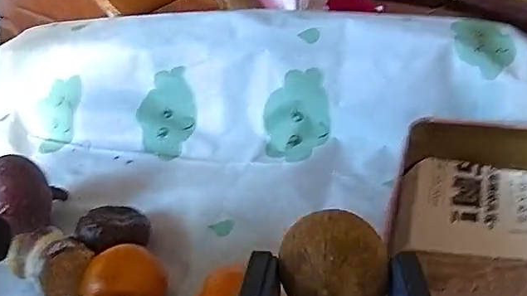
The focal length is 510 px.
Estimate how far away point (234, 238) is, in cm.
25.3
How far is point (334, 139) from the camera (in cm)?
31.1
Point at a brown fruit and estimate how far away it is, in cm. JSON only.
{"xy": [334, 259], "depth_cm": 11.0}
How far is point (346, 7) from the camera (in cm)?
148.5
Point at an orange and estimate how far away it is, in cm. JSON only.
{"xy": [126, 269], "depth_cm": 20.7}
